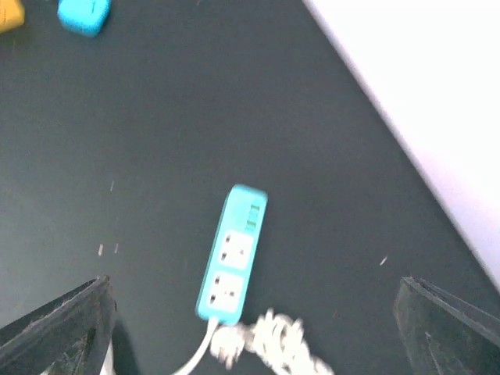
In the photo, the teal strip at (232, 266) is found to the left of the gripper.
The approach-axis offset between the TCP and the white plug at (230, 344) is 6.0 in.
Going by the hand-eye camera, the hand must shift toward the white plug at (230, 344) down.
